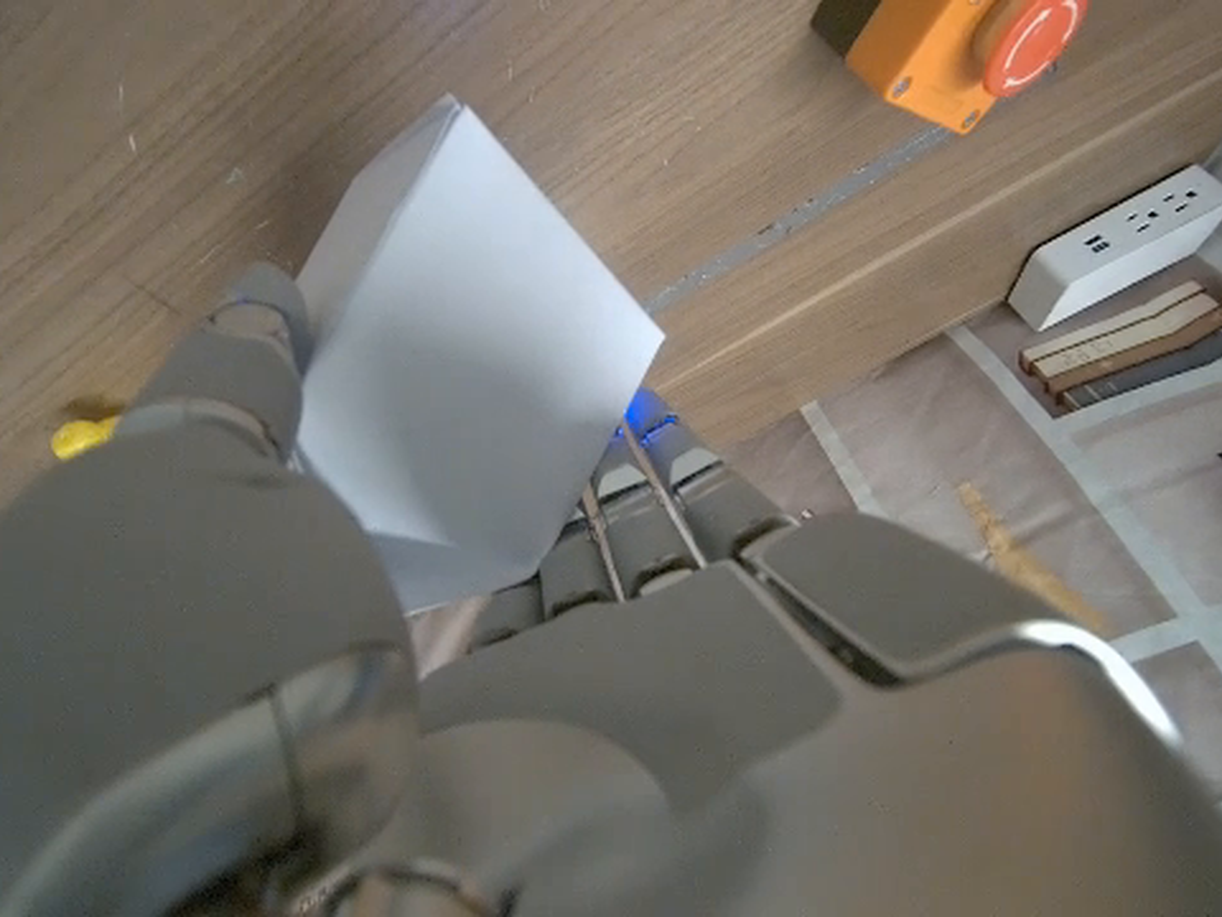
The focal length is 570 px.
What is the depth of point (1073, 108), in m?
0.382
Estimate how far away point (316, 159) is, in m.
0.251
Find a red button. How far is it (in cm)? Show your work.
Pixel: (1039, 39)
Opposite edges: (976, 48), (1065, 48)
Apparent size = 1065 - 976 = 89 px
True size ~ 3.6 cm
Depth = focal length * true size / apparent size = 570 * 3.6 / 89 = 23.1 cm
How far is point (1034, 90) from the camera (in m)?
0.358
